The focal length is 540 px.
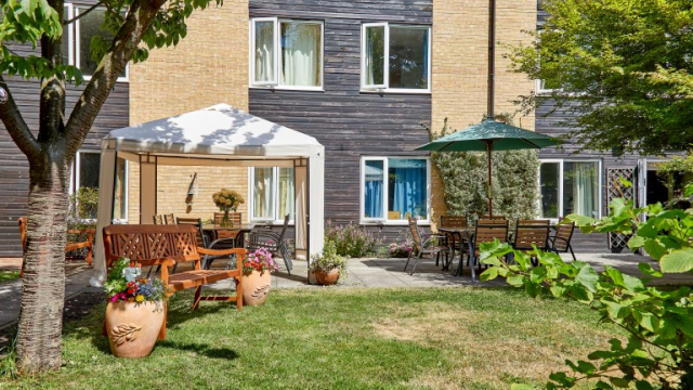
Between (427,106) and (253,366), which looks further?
(427,106)

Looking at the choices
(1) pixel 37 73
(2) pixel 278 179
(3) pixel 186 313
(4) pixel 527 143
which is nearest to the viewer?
(1) pixel 37 73

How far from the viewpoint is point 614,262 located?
11406 mm

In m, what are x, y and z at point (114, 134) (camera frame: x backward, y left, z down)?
(-8.04, 3.46, -0.89)

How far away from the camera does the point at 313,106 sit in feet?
42.9

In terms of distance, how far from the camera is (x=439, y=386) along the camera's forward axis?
12.7ft

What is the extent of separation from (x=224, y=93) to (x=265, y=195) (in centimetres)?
260

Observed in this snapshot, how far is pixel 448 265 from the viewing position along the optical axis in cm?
1045

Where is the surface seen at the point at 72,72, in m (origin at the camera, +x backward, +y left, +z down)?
(-3.84, 1.95, -0.87)

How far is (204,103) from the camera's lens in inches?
496

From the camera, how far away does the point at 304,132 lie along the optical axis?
1292cm

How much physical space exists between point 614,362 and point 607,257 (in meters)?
12.1

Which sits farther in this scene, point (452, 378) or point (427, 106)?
point (427, 106)

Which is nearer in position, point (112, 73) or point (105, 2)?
point (112, 73)

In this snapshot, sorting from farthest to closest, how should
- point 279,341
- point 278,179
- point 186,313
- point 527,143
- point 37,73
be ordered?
point 278,179 > point 527,143 > point 186,313 > point 279,341 > point 37,73

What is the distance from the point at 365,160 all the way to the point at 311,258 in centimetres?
522

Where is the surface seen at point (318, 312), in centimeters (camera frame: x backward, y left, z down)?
(-629, 32, 137)

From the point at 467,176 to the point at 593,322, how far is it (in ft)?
24.2

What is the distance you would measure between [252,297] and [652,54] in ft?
21.3

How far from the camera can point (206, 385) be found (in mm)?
3863

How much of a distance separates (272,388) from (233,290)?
12.9 feet

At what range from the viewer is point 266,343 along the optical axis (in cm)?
495

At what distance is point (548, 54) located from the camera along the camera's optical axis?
9.02m
